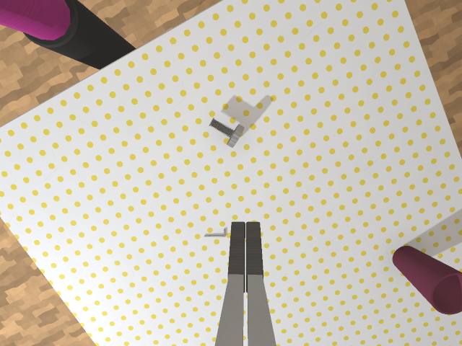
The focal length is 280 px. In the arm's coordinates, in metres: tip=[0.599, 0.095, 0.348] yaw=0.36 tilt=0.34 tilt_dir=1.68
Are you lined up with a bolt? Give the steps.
Bolt: pixel (228, 131)
Where the gripper would land: (229, 154)
Offset right in the image ≈ -0.002 m
Offset up in the image ≈ 0.040 m
Image right, in the arm's axes = (cos(yaw), sin(yaw)) = (cos(0.36), sin(0.36)) = (0.936, 0.352)
Image up, in the arm's axes = (-sin(yaw), cos(yaw)) = (-0.352, 0.936)
Move = offset right · image right + offset up · image up = -0.002 · (0.936, 0.352) + 0.040 · (-0.352, 0.936) = (-0.016, 0.037) m
Goal = tip + move = (0.599, 0.095) + (-0.016, 0.037) = (0.583, 0.132) m
Distance to move = √((-0.016)² + 0.037²) = 0.040 m
Lined up (within 0.02 m)? 0.040 ≥ 0.02, so no
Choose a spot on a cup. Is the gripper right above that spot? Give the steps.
Cup: pixel (429, 277)
Where the gripper would land: (229, 154)
Offset right in the image ≈ 0.300 m
Offset up in the image ≈ -0.182 m
Image right, in the arm's axes = (cos(yaw), sin(yaw)) = (cos(0.36), sin(0.36)) = (0.936, 0.352)
Image up, in the arm's axes = (-sin(yaw), cos(yaw)) = (-0.352, 0.936)
Move = offset right · image right + offset up · image up = 0.300 · (0.936, 0.352) + (-0.182) · (-0.352, 0.936) = (0.345, -0.065) m
Goal = tip + move = (0.599, 0.095) + (0.345, -0.065) = (0.944, 0.030) m
Distance to move = √(0.345² + (-0.065)²) = 0.351 m
Lined up (within 0.02 m)? 0.351 ≥ 0.02, so no
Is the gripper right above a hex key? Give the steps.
Hex key: pixel (214, 236)
Where the gripper would land: (229, 154)
Offset right in the image ≈ -0.028 m
Offset up in the image ≈ -0.146 m
Image right, in the arm's axes = (cos(yaw), sin(yaw)) = (cos(0.36), sin(0.36)) = (0.936, 0.352)
Image up, in the arm's axes = (-sin(yaw), cos(yaw)) = (-0.352, 0.936)
Move = offset right · image right + offset up · image up = -0.028 · (0.936, 0.352) + (-0.146) · (-0.352, 0.936) = (0.025, -0.147) m
Goal = tip + move = (0.599, 0.095) + (0.025, -0.147) = (0.624, -0.052) m
Distance to move = √(0.025² + (-0.147)²) = 0.149 m
Lined up (within 0.02 m)? 0.149 ≥ 0.02, so no
